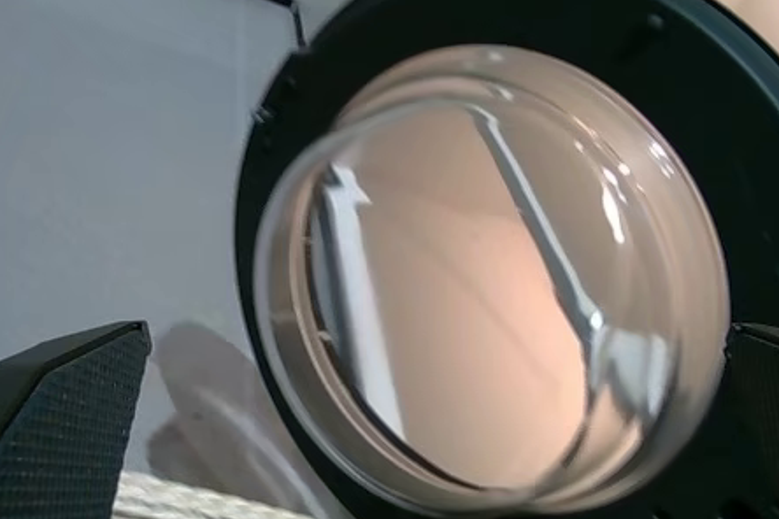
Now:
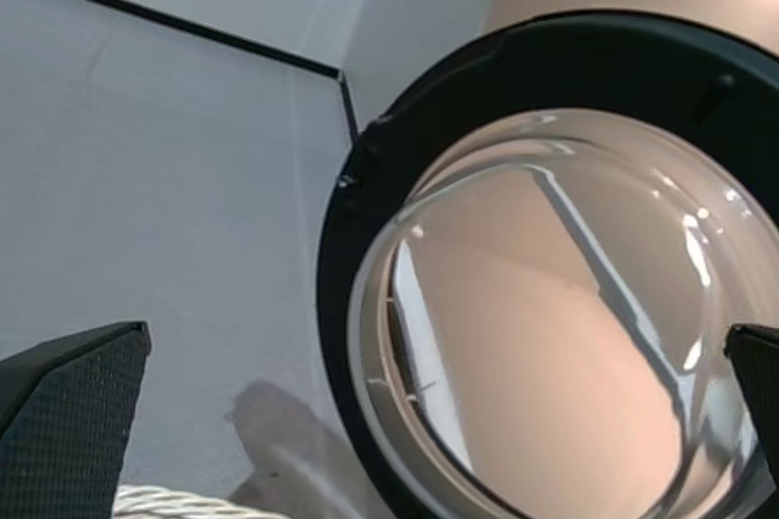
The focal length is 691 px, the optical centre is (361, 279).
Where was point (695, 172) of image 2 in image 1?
[621, 125]
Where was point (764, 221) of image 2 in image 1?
[686, 181]
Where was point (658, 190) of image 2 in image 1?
[581, 141]
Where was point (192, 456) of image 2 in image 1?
hidden
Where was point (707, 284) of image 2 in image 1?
[621, 242]
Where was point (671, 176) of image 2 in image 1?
[595, 127]
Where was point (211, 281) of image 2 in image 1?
[142, 215]
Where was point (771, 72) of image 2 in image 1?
[703, 17]
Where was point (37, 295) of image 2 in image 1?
out of view
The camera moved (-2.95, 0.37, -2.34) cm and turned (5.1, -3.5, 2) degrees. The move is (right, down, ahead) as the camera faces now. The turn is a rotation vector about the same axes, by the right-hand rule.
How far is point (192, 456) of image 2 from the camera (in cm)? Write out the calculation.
In image 1: hidden, so can't triangulate
Depth by eye ≈ 76.0 cm
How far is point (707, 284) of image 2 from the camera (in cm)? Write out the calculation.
In image 1: (621, 242)
Lens distortion: small
Corrected for the turn = (621, 242) rotated by (-5.1, 3.5, -2) degrees = (670, 293)
Parallax in x = 670 − 707 = -37 px
Pixels from centre = 670 − 361 = 309 px
Depth = (focal length × move right − pixels from centre × move ahead) / parallax = (691 × (-2.95) − 309 × (-2.34)) / (-37) = (-2038.45 − (-723.06)) / (-37) = -1315.39 / (-37) = 35.6 cm
